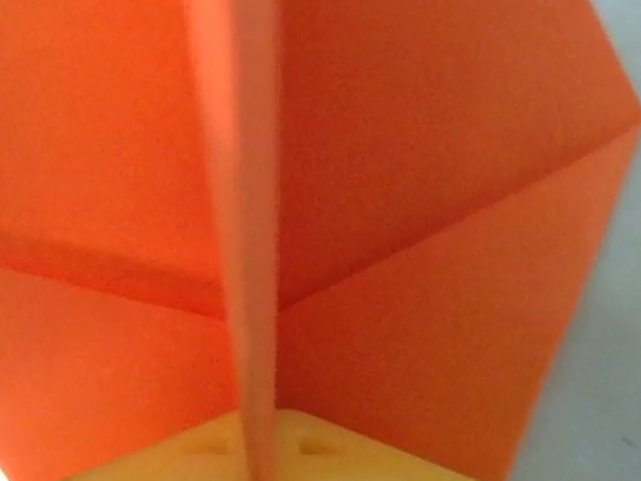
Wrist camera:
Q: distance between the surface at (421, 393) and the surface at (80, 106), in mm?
Roughly 59 mm in a straight line.

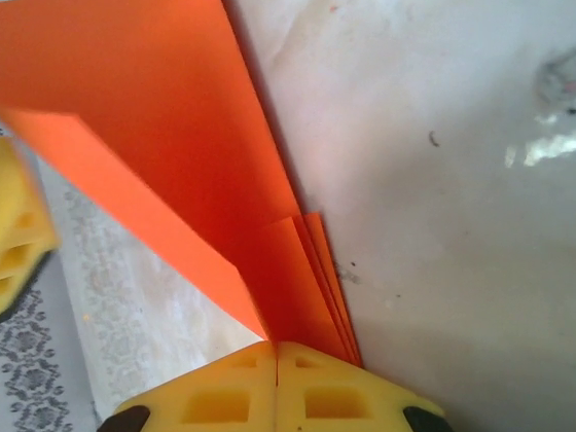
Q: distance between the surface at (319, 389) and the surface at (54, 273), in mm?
Roughly 653 mm in a straight line.

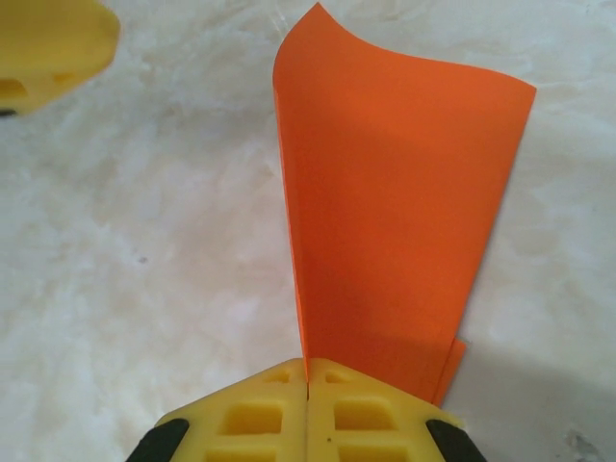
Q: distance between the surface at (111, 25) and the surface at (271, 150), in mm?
Roughly 100 mm in a straight line.

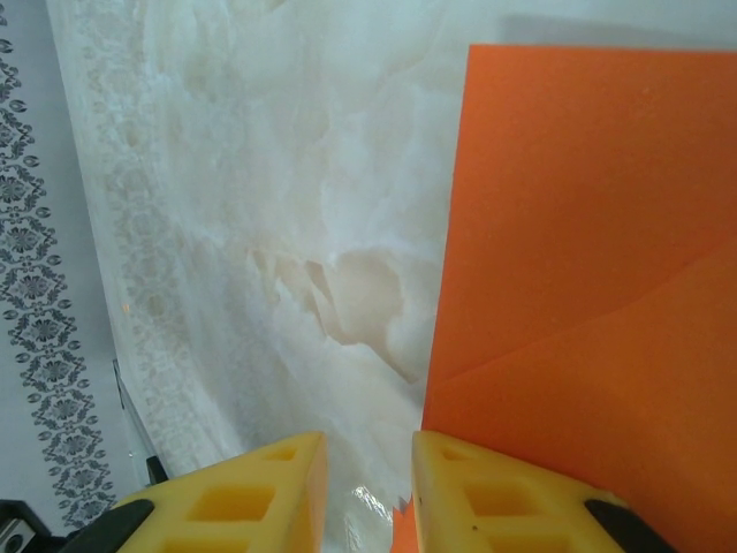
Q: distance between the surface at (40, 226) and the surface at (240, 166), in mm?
Roughly 511 mm in a straight line.

